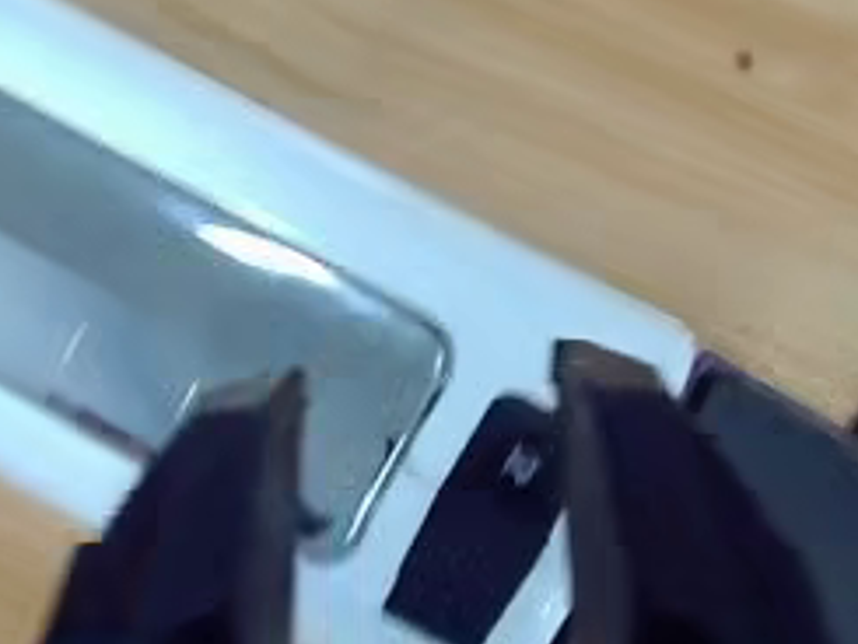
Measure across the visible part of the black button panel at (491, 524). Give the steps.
Physical span ≈ 2.1 cm
Edge pixels: (435, 495), (540, 551)
Apparent span = sqrt((540 - 435)^2 + (551 - 495)^2) = 119 px
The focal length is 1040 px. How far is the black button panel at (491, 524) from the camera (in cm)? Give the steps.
Depth = focal length * physical span / apparent span = 1040 * 2.1 / 119 = 18.4 cm
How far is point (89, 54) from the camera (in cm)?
21.2
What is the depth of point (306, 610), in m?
0.201
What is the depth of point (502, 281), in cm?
20.1
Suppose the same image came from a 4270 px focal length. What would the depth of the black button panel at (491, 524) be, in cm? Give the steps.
Depth = focal length * physical span / apparent span = 4270 * 2.1 / 119 = 75.4 cm
